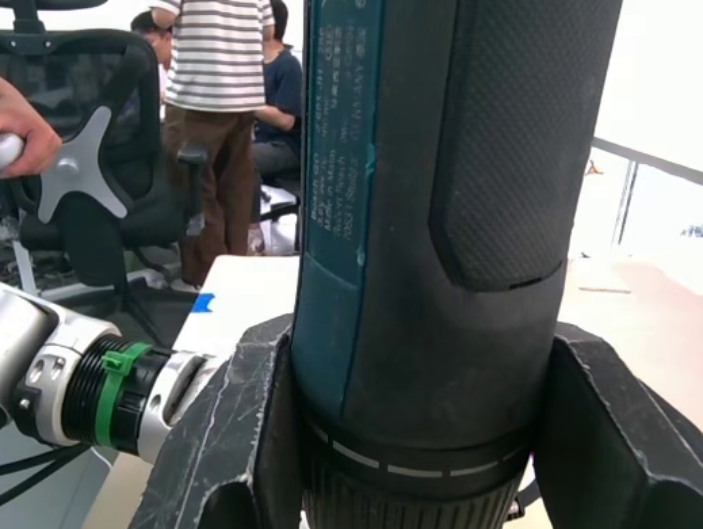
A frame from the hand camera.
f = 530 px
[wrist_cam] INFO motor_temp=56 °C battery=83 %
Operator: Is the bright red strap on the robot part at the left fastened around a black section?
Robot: Yes, but the strap is green.
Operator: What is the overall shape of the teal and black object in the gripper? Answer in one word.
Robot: Cylindrical
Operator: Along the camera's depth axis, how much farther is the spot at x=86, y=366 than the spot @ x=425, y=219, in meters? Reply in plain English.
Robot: The camera's distance to the spot at x=86, y=366 is greater than its distance to the spot @ x=425, y=219 by 0.220 m.
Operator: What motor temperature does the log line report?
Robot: The log line reports a motor temperature of 56 °C.
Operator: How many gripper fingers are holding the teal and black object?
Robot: Two fingers
